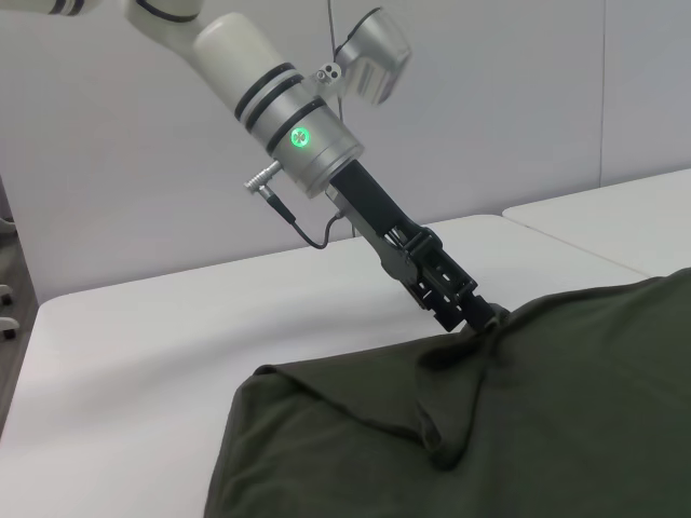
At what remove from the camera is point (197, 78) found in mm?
762

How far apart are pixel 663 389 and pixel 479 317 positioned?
0.443 feet

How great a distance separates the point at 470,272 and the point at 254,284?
0.25 meters

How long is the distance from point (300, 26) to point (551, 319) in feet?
1.49

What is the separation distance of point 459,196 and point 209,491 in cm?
61.9

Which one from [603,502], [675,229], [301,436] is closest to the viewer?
[603,502]

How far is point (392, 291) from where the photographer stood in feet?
2.27

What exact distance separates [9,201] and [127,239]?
0.436 ft

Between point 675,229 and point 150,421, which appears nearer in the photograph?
point 150,421

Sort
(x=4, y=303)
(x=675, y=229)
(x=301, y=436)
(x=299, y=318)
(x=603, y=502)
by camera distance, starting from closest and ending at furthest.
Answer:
(x=603, y=502)
(x=301, y=436)
(x=299, y=318)
(x=675, y=229)
(x=4, y=303)

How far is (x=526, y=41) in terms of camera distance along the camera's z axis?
87.8 cm

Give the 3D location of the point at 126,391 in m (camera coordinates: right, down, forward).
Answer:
(-0.187, 0.109, 0.547)

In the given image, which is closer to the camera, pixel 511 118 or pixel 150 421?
pixel 150 421

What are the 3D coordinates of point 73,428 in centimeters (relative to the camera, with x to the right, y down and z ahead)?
(-21.1, 12.8, 49.9)

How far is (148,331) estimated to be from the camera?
65.7 centimetres

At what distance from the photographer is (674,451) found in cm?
39.3

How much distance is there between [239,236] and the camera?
2.770 ft

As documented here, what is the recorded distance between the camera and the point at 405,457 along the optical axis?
41.0 centimetres

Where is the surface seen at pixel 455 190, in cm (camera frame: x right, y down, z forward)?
(14.4, -9.9, 92.0)

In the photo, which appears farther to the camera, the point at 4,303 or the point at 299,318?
the point at 4,303

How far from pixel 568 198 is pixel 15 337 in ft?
6.58

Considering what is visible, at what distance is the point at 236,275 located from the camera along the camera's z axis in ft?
2.59

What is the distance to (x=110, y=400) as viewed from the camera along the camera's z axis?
533 mm
